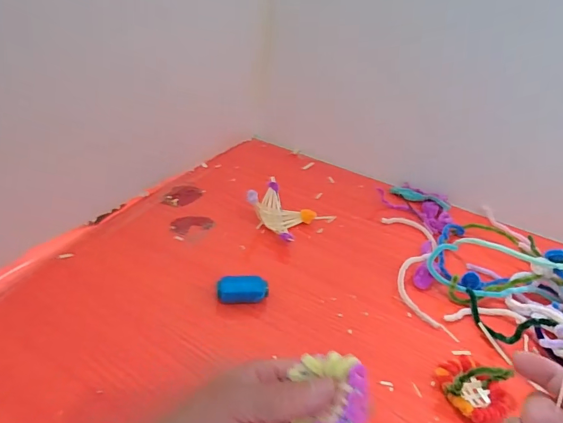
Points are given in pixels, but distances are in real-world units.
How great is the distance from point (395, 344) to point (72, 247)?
379 mm

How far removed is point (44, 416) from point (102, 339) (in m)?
0.074

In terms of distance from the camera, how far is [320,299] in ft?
1.438

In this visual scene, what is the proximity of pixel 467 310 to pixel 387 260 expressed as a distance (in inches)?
4.20

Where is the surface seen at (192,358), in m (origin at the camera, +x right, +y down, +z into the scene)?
(-0.084, 0.140, 0.373)

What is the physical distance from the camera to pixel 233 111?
0.707 meters

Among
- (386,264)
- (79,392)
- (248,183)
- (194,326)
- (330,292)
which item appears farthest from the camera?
(248,183)

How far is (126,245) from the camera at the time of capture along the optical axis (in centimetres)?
47.0

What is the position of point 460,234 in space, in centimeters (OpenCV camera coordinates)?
(25.8, 3.3, 56.3)

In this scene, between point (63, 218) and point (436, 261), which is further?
point (63, 218)

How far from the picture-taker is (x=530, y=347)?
1.352ft

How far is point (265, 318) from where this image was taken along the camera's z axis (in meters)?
0.415

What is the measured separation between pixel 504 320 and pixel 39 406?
18.30 inches

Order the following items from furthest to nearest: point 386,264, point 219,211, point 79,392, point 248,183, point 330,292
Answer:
point 248,183, point 219,211, point 386,264, point 330,292, point 79,392

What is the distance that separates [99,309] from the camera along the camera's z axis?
1.288ft

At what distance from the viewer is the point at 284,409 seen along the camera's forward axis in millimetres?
227

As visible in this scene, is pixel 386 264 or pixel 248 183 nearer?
pixel 386 264

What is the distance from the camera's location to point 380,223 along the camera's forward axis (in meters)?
0.569

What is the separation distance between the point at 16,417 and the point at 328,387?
0.248 metres

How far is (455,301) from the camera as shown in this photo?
453 millimetres

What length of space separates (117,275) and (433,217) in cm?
44.0

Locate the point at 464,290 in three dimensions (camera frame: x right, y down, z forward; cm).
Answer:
(21.2, 9.1, 45.2)

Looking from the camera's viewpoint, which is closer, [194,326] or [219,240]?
[194,326]
